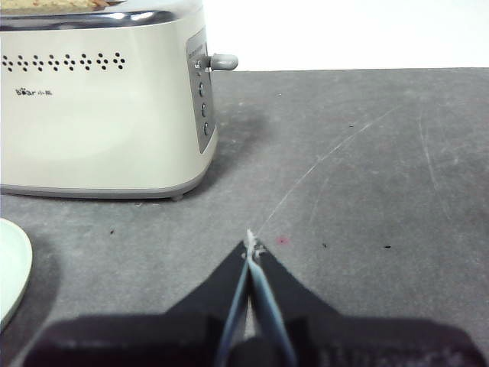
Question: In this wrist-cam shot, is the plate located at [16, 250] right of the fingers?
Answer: No.

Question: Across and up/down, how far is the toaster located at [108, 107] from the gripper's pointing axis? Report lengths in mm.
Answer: It's 119 millimeters left and 26 millimeters up.

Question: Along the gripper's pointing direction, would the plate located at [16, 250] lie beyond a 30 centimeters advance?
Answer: No.

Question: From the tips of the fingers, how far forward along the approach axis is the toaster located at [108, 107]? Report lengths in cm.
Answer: About 17.8 centimeters, forward only.

